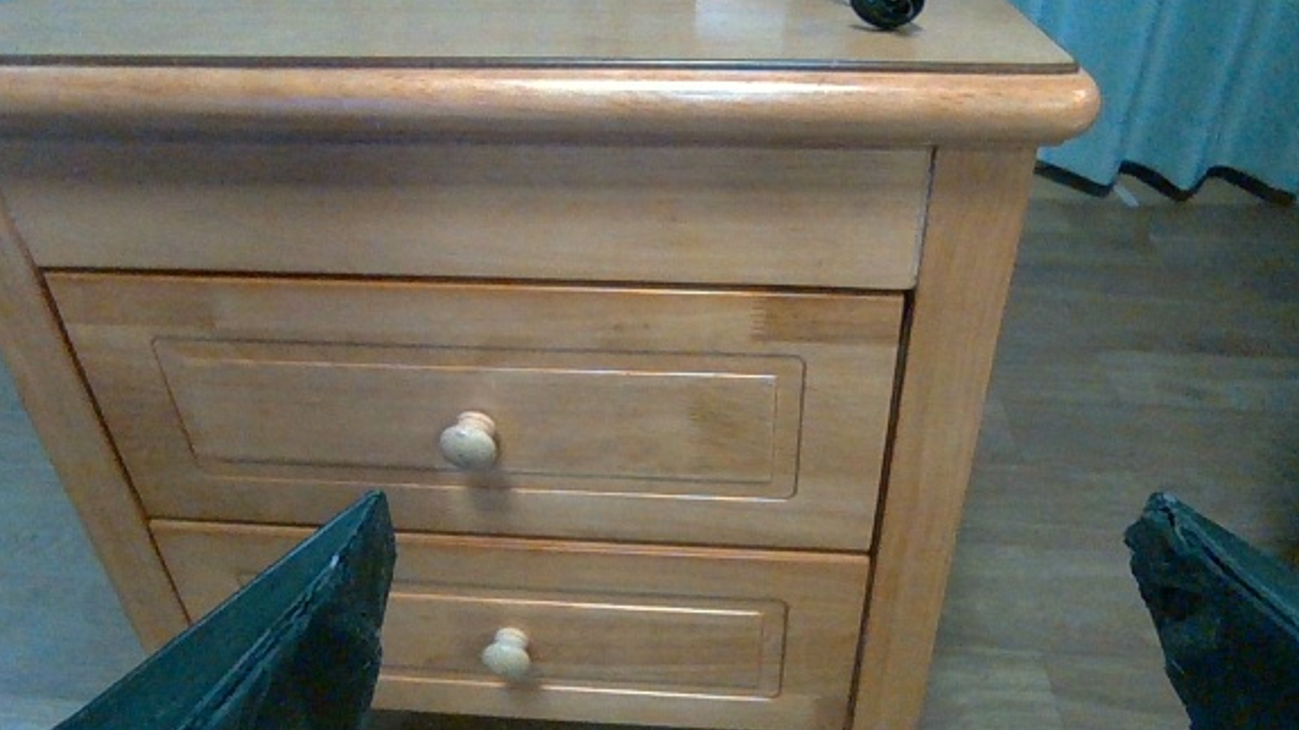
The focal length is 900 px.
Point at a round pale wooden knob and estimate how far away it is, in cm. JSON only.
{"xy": [471, 444], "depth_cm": 39.0}
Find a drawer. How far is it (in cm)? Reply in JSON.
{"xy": [644, 636], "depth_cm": 47.7}
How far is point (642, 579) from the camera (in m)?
0.455
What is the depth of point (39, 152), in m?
0.350
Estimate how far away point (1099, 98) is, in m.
0.308
